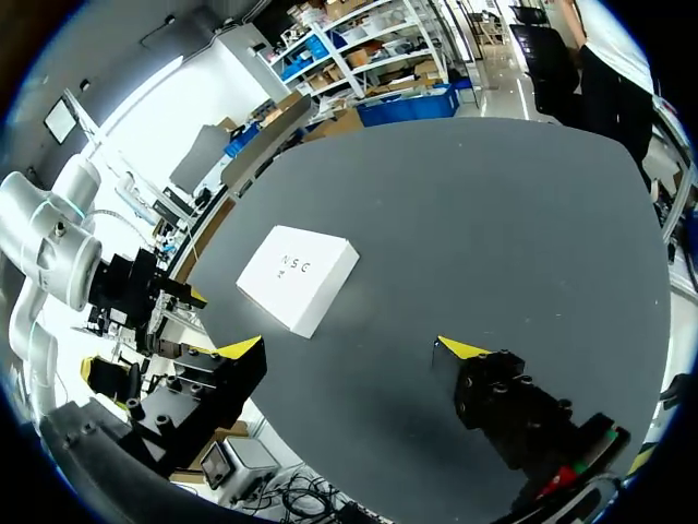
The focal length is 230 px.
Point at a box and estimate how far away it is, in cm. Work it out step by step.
Pixel: (298, 275)
Opposite edges: (270, 314), (320, 234)
Size in the image = √((320 − 270)² + (314 − 234)²) = 94 px
Real size ≈ 13.9 cm
Depth = focal length × real size ÷ size in the image = 230 × 13.9 ÷ 94 = 34.0 cm
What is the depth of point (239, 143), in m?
1.861
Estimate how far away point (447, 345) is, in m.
0.095
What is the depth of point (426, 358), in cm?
21.5
